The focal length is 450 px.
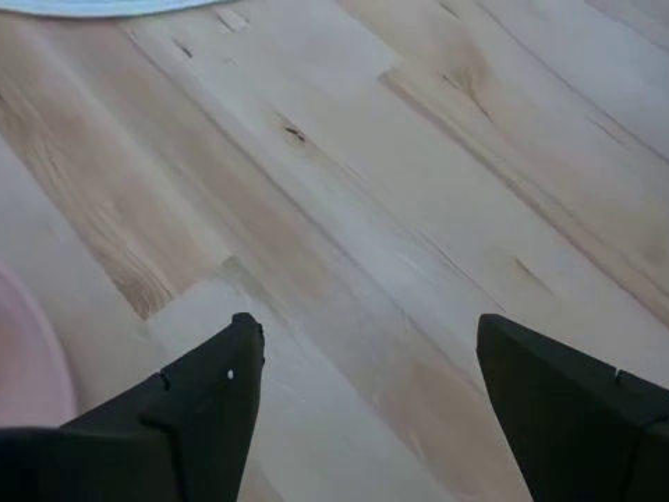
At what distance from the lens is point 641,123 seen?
0.735 ft

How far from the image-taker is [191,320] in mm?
176

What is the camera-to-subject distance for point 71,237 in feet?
0.61

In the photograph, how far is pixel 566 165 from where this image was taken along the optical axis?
0.697 feet

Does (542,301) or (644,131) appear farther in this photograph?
(644,131)

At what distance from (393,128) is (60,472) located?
0.658 ft

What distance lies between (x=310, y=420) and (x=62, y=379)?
0.274 feet

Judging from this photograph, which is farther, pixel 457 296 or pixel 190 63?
pixel 190 63

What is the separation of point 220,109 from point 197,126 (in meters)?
0.01

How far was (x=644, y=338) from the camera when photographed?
7.13 inches

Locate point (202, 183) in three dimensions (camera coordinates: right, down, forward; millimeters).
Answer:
(-58, -30, 200)

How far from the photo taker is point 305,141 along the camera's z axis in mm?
211

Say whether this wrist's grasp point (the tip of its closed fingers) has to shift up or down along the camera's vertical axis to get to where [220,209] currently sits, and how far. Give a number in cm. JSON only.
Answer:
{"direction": "up", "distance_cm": 3.7}

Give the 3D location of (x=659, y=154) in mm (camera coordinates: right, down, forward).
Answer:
(156, -46, 217)

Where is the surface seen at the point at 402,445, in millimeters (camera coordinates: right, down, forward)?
(24, 70, 161)

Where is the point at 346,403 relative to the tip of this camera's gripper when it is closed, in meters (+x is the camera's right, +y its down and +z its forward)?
(-0.005, 0.037, 0.057)

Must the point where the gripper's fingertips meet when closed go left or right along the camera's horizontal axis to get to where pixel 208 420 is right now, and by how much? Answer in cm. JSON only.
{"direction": "left", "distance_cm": 2.9}

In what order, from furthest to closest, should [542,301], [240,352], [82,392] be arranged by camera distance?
1. [542,301]
2. [82,392]
3. [240,352]

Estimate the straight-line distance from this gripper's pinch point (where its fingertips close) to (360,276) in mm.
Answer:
77

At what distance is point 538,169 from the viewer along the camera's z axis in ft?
0.69

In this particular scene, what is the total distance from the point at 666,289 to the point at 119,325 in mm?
224

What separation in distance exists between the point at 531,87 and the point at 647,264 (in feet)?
0.33

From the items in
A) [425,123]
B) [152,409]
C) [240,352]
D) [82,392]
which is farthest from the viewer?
[425,123]

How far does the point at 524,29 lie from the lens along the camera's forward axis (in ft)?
0.81

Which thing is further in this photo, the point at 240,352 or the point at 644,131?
the point at 644,131

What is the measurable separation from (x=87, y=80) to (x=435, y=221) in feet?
0.59

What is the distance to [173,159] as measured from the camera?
8.02 inches
